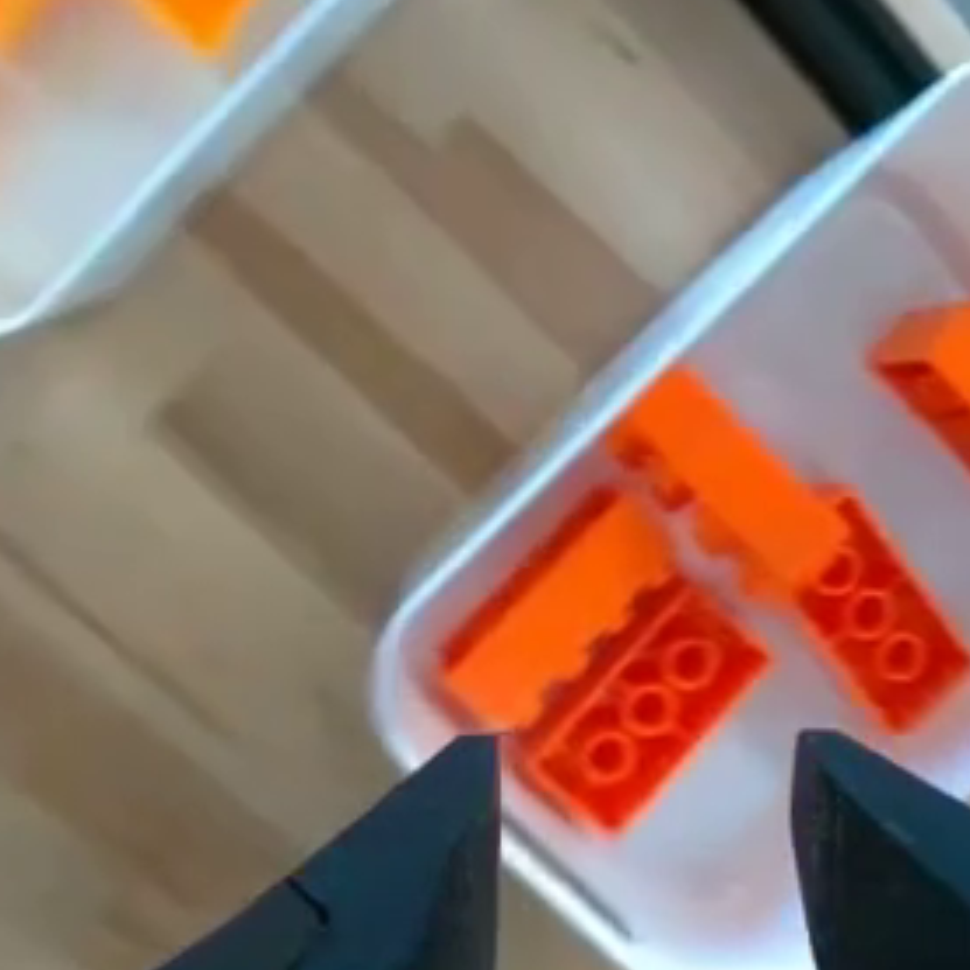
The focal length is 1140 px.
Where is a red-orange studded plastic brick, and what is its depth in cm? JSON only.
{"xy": [642, 709], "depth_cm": 30.0}
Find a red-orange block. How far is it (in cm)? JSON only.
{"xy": [968, 376], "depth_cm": 28.8}
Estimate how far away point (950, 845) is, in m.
0.08
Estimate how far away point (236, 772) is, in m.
0.30
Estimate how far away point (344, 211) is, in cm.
28.5
